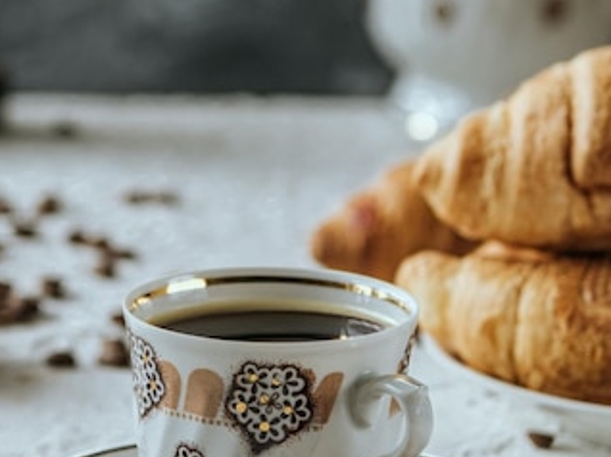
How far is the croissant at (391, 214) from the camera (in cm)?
111.2
